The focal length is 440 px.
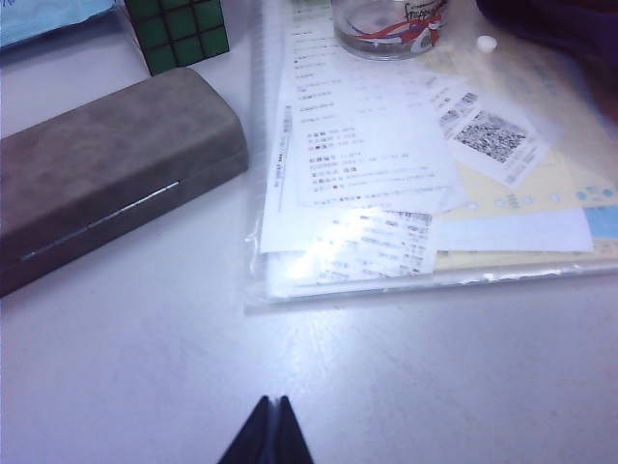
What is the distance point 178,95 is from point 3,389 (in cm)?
15.3

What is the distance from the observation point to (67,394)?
0.568 ft

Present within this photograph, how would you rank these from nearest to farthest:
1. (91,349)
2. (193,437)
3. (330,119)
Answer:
(193,437) < (91,349) < (330,119)

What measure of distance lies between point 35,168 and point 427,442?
202 millimetres

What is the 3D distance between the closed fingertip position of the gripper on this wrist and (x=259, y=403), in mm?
75

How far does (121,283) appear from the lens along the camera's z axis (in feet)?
0.661

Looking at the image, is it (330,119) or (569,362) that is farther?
(330,119)

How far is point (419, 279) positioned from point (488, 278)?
30 millimetres

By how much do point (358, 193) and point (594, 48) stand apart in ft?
0.509

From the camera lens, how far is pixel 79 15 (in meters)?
0.302

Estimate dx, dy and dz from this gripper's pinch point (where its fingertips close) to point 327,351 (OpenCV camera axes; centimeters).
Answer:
(1.4, 1.2, 8.4)

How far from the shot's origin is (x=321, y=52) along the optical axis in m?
0.292

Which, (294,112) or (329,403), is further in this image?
(294,112)

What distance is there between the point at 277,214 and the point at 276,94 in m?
0.095

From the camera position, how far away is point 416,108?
25.1cm

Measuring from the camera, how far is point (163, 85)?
0.234m

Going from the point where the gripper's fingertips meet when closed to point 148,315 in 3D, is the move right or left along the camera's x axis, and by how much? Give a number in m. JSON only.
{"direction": "left", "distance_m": 0.063}

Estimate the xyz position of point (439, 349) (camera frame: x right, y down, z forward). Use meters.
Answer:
(0.051, 0.048, 0.179)

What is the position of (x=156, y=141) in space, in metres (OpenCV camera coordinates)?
(-0.075, -0.042, 0.209)

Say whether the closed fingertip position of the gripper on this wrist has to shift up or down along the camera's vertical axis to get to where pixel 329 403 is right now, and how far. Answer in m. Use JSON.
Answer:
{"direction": "down", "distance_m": 0.029}

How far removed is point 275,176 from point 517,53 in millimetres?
174

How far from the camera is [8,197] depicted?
19.1cm

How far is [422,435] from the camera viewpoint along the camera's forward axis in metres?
0.160

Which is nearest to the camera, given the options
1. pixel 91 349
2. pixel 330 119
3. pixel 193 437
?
pixel 193 437

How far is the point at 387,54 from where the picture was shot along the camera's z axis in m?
0.277

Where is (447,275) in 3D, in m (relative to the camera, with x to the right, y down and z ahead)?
(0.059, 0.020, 0.195)

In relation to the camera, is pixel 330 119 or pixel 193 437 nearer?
pixel 193 437
